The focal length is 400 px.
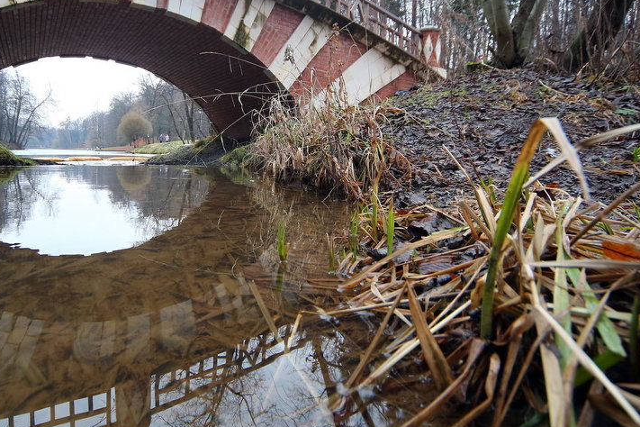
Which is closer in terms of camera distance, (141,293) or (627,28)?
(141,293)

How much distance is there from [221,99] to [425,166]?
7.26 m

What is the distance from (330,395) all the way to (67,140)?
287 feet

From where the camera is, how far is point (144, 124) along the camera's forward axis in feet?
97.2

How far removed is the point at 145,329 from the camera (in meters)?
0.88

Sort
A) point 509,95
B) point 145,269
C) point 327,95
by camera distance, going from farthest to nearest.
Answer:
point 509,95 → point 327,95 → point 145,269

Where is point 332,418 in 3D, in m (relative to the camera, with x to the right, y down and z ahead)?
(0.01, 0.32, 0.67)

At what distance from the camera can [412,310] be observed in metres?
0.82

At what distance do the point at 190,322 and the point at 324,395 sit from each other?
1.25 ft

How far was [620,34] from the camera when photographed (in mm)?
5237

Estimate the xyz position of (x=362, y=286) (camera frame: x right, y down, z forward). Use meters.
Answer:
(0.11, 0.20, 1.22)

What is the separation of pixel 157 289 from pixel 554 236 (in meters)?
0.97

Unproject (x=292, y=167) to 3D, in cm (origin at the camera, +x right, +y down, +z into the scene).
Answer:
(-30, -46, 383)

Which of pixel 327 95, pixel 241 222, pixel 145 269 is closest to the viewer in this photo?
pixel 145 269

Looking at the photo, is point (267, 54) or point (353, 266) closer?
point (353, 266)

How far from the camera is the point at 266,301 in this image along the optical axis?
110 centimetres

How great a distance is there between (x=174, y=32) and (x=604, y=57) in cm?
599

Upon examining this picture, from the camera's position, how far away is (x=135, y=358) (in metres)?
0.77

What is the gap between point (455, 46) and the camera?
29.6 feet

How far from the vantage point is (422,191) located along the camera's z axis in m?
2.46

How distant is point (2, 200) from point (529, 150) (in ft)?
9.92

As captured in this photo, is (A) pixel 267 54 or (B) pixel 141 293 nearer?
(B) pixel 141 293

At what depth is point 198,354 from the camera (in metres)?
0.81
